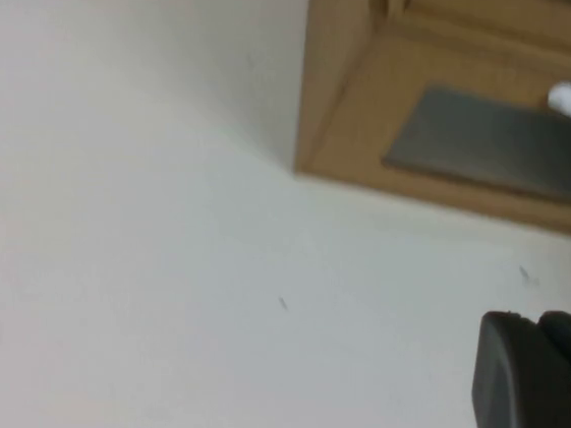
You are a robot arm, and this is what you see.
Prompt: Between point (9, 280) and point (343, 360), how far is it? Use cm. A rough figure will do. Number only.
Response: 19

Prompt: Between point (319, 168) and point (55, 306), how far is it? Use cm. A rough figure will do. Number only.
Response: 19

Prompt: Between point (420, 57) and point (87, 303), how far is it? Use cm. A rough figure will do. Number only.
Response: 22

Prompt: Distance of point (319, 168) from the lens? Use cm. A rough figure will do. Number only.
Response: 42

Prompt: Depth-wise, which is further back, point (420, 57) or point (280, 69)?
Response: point (280, 69)

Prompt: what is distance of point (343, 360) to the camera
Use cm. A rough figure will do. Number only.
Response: 35

